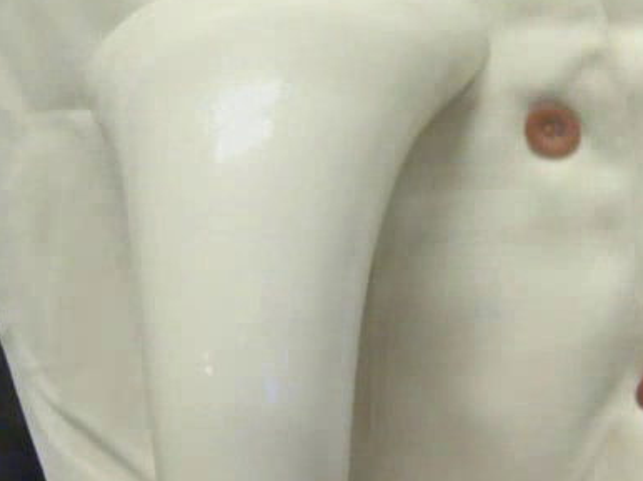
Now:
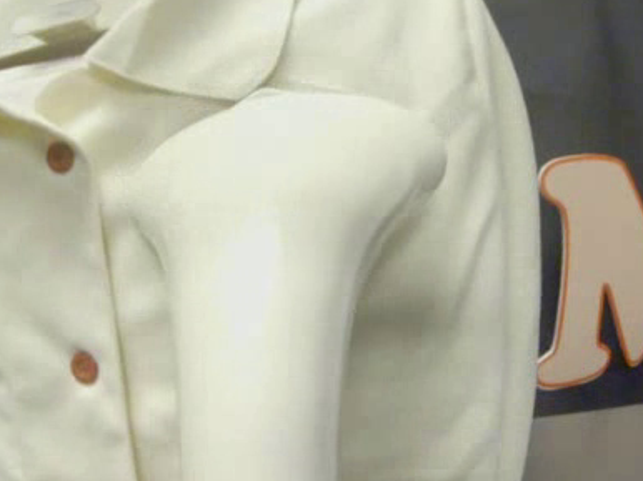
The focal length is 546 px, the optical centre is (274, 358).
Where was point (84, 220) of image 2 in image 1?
out of view
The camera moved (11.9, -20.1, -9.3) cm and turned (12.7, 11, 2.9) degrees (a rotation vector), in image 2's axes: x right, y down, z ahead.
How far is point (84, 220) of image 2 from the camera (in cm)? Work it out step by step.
Same point in image 1: out of view, so can't triangulate
Depth by eye: about 19.5 cm
